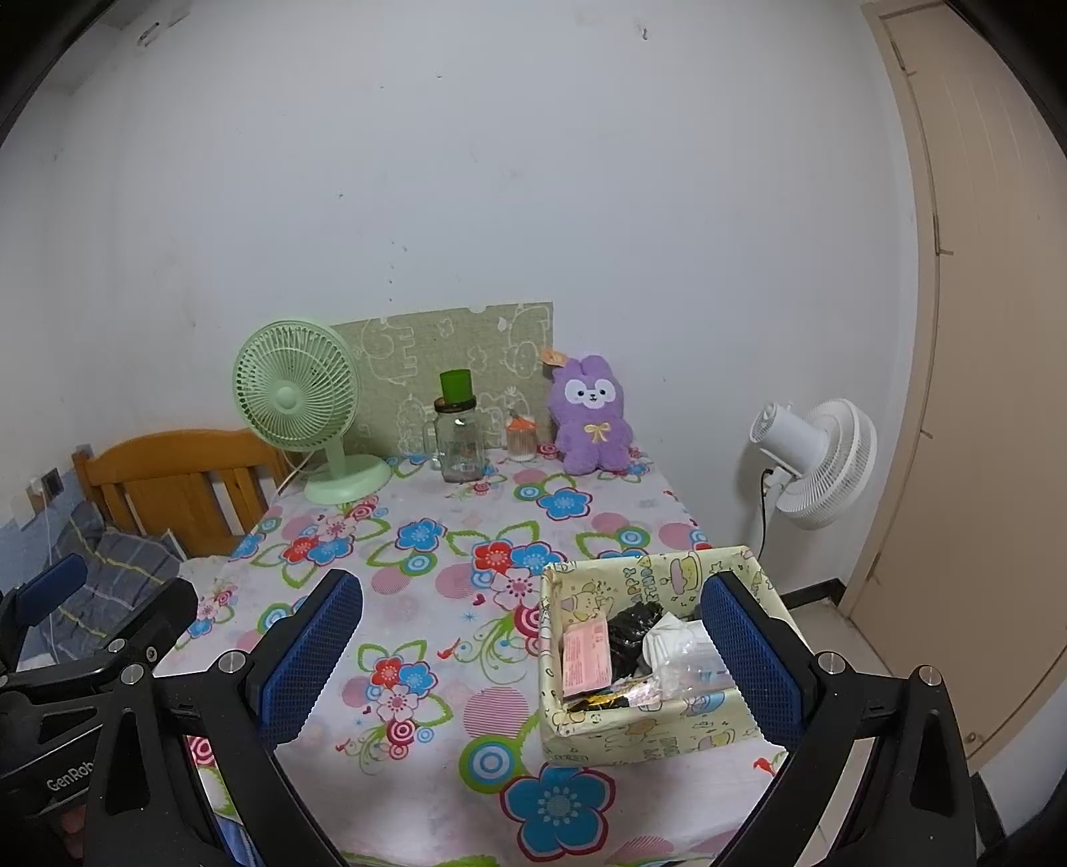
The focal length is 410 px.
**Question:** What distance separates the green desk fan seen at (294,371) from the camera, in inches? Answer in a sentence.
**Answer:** The z-distance from the camera to the green desk fan seen at (294,371) is 20.3 inches.

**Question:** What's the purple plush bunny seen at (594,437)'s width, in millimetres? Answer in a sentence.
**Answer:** The purple plush bunny seen at (594,437) has a width of 117 millimetres.

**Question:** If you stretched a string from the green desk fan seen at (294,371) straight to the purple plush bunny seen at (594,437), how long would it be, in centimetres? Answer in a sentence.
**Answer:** The direct distance between the green desk fan seen at (294,371) and the purple plush bunny seen at (594,437) works out to 48.9 centimetres.

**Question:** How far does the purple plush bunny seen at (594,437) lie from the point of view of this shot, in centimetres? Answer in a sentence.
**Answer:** From the viewpoint of this photo, the purple plush bunny seen at (594,437) is 68.7 centimetres away.

